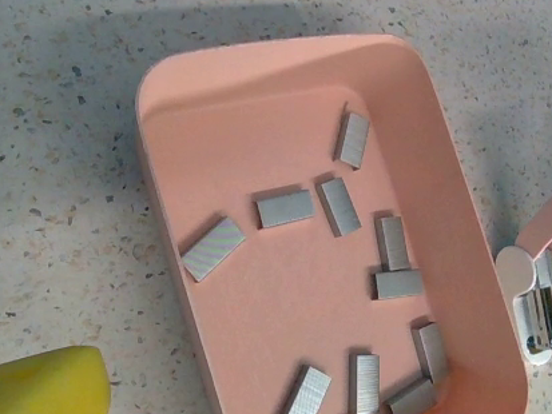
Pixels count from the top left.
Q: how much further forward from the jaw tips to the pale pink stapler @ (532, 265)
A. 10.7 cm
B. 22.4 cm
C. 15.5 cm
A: C
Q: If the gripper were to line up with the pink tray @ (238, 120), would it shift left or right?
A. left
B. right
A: A
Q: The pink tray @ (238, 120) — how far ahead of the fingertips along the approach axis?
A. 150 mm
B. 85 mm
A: A
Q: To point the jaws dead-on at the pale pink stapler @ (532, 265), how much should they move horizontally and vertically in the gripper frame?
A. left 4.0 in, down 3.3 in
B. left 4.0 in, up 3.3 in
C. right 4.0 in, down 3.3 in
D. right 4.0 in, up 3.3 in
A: C
